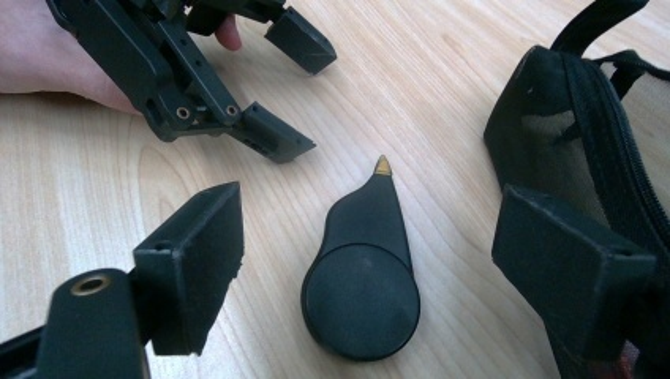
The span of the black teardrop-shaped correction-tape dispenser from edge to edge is 4.5 cm.
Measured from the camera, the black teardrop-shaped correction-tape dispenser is 13.8 cm away.
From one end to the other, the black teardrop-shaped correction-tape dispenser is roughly 7.0 cm.
